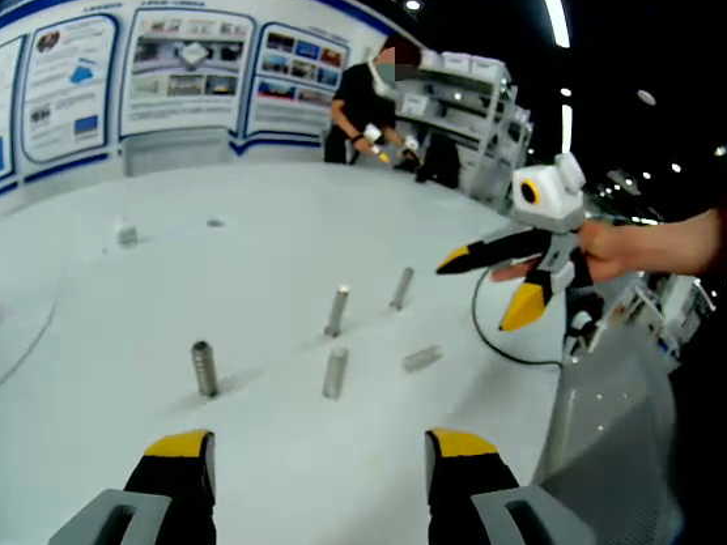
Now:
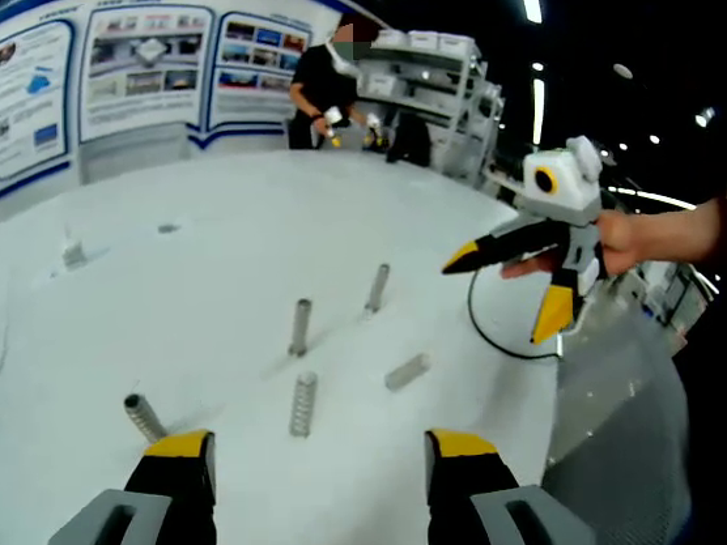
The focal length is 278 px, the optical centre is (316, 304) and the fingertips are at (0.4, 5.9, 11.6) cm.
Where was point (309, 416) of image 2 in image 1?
[339, 384]
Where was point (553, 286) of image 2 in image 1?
[525, 284]
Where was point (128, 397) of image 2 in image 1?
[196, 343]
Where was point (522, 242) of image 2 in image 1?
[510, 248]
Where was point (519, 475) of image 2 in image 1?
[518, 474]
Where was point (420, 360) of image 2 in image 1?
[433, 350]
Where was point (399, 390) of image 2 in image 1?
[414, 372]
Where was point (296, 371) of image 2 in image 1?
[330, 347]
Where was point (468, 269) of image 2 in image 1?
[460, 271]
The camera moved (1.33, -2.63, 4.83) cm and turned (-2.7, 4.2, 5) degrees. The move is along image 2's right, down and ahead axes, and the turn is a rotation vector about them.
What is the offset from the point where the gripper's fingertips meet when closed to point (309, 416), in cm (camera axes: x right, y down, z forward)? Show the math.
Same point in image 1: (339, 384)
Lens distortion: too large to triangulate
Estimated depth: about 20.0 cm
Right of the camera: about -0.5 cm
Down from the camera: about 8.6 cm
Offset = (right, down, depth) - fingertips = (-0.5, 8.6, 20.0) - (0.4, 5.9, 11.6) = (-0.9, 2.7, 8.4) cm
Between the fingers? no
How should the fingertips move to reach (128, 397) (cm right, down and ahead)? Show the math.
Same point in image 1: (196, 343)
Lens distortion: too large to triangulate
Estimated depth: about 12.7 cm
Right of the camera: about -10.8 cm
Down from the camera: about 5.4 cm
Offset = (right, down, depth) - fingertips = (-10.8, 5.4, 12.7) - (0.4, 5.9, 11.6) = (-11.2, -0.5, 1.1) cm
Between the fingers? no
